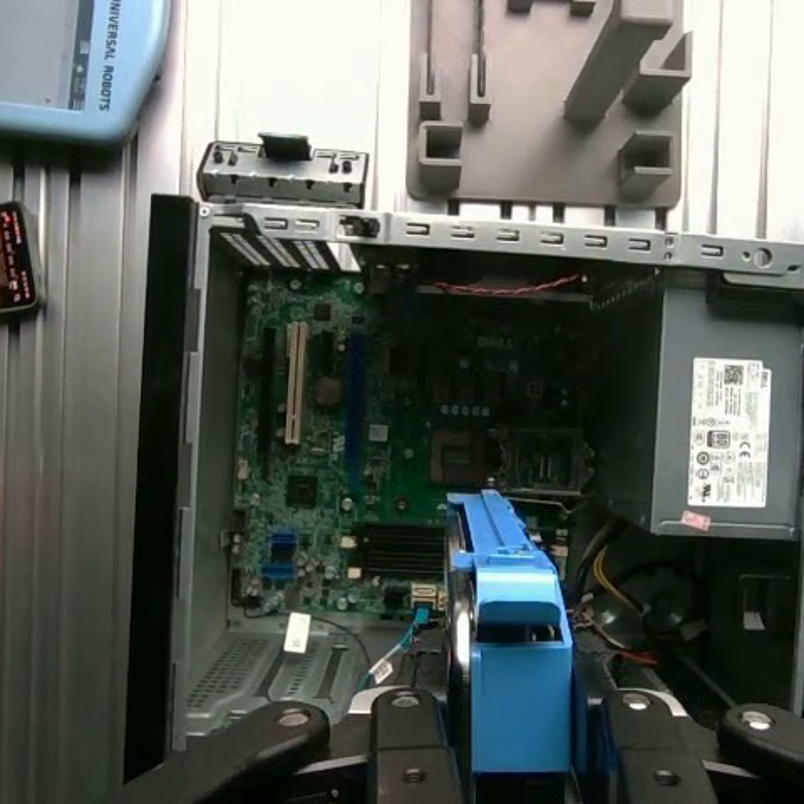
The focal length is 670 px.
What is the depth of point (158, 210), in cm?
31.2
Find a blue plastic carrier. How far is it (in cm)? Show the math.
Pixel: (511, 662)
Endpoints: (470, 638), (568, 625)
Apparent span = √((568 - 470)² + (638 - 625)²) = 99 px
Actual span ≈ 2.1 cm
Distance from the camera = focal length × actual span / apparent span = 670 × 2.1 / 99 = 14.2 cm
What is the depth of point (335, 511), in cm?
47.3
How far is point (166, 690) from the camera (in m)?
0.315
